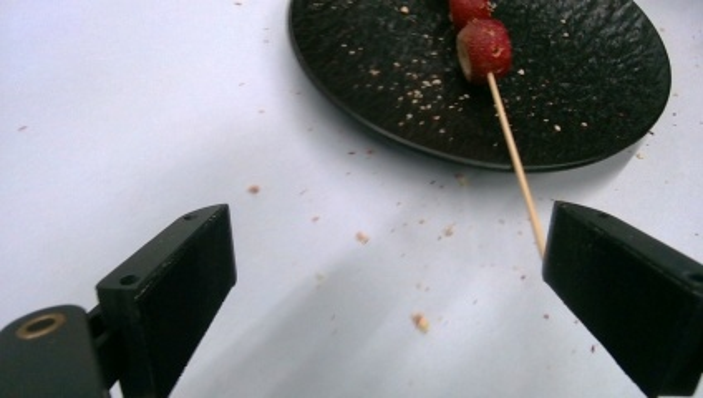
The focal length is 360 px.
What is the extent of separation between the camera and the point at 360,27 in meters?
0.208

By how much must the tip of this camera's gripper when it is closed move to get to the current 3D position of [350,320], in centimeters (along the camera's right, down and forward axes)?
(-1.0, 3.9, 2.5)

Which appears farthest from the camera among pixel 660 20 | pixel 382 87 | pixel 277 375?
pixel 660 20

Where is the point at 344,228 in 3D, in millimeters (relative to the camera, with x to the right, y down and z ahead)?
(-3, 13, 158)

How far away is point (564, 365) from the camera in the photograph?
13.4 cm

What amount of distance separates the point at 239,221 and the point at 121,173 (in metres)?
0.063

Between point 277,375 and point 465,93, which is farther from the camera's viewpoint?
point 465,93

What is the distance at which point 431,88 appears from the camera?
0.620ft

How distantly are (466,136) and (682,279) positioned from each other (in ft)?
0.371

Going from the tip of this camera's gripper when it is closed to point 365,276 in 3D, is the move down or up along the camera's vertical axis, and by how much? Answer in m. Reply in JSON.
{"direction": "down", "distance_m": 0.024}

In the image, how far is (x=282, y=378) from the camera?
0.128 meters

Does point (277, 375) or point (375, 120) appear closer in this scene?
point (277, 375)

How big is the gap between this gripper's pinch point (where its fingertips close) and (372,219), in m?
0.047

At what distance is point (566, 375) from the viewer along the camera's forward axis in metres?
0.132

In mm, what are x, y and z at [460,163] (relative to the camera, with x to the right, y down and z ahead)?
(45, -15, 151)

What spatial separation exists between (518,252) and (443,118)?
71mm

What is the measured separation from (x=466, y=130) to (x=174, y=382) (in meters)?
0.151

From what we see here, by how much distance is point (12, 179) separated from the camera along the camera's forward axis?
0.533 ft

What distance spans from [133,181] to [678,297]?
0.190 m

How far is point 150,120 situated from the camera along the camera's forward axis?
183 millimetres

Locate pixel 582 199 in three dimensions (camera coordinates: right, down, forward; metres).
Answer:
(0.111, 0.000, 0.171)

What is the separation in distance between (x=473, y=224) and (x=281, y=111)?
112mm

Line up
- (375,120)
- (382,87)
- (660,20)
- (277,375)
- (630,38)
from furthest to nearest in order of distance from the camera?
(660,20) → (630,38) → (382,87) → (375,120) → (277,375)

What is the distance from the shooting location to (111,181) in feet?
0.540

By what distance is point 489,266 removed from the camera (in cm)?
15.2

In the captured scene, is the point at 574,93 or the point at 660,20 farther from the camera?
the point at 660,20

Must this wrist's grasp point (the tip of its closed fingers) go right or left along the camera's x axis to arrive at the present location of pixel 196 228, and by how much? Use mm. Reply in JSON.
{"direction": "left", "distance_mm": 45}
